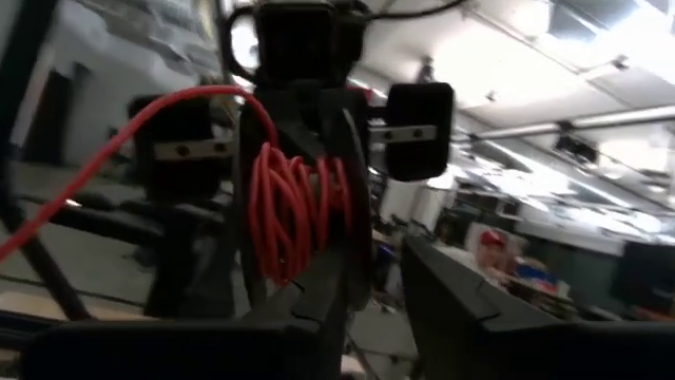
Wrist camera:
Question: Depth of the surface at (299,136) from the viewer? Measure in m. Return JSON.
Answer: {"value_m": 0.16}

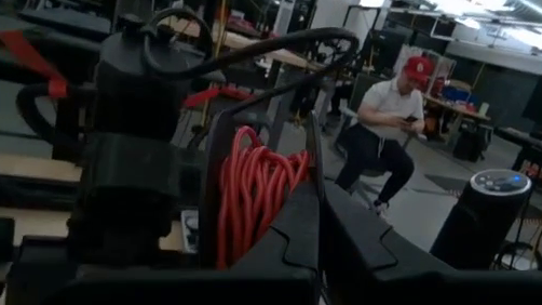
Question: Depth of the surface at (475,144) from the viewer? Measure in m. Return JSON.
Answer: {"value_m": 5.00}

